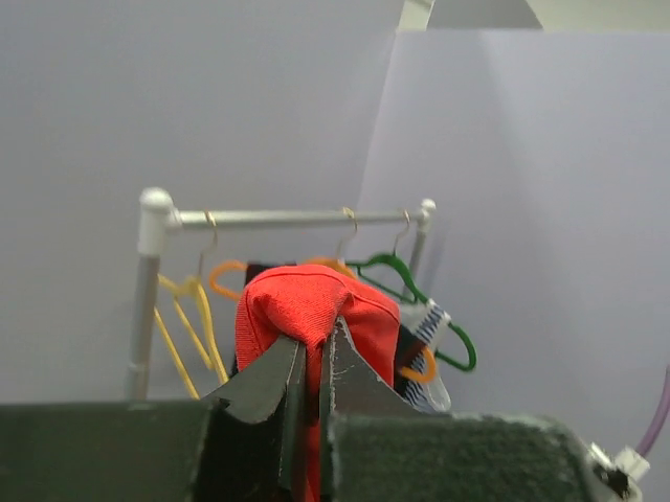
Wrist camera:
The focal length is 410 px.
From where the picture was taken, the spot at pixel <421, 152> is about 896 millimetres away.
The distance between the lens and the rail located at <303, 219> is 553 millimetres.
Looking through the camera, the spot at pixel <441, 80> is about 848 millimetres away.
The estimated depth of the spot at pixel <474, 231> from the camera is 839 millimetres.
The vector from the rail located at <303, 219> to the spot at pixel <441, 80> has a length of 505 millimetres.
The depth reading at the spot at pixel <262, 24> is 658 millimetres.
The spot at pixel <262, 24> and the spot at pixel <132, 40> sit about 218 millimetres from each other.
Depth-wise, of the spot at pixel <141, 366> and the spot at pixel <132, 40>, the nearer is the spot at pixel <141, 366>.
